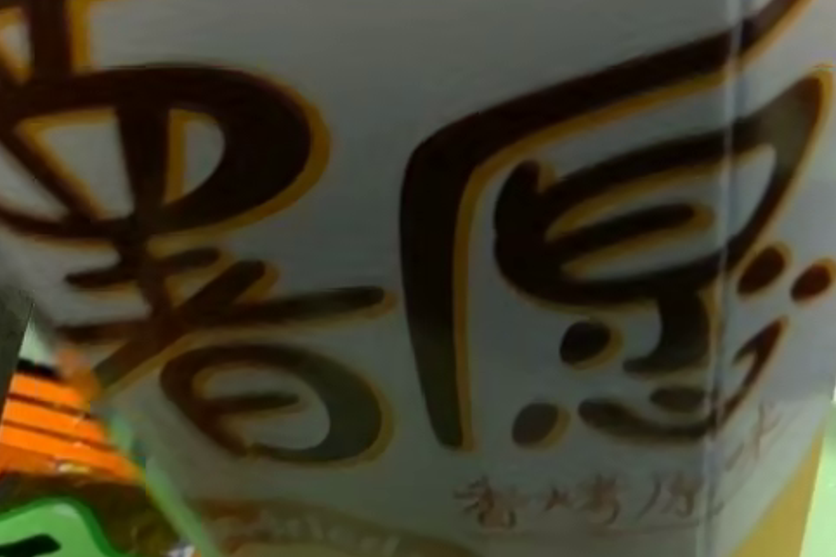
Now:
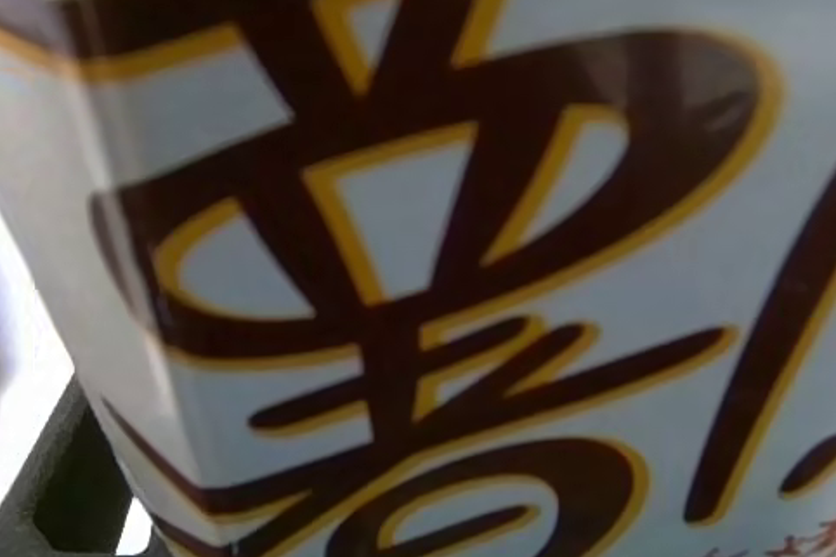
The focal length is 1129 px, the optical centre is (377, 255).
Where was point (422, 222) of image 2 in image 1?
moved
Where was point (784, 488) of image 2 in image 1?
on the gripper
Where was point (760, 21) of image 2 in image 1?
moved
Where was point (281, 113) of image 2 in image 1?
moved
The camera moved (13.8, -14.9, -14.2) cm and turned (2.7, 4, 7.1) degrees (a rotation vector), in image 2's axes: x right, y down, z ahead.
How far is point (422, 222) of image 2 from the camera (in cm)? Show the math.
Match in image 1: it moved, so can't triangulate
Depth ≈ 4.5 cm
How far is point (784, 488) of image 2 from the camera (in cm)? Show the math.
Match in image 1: it moves with the camera, so can't triangulate
Depth ≈ 6.3 cm
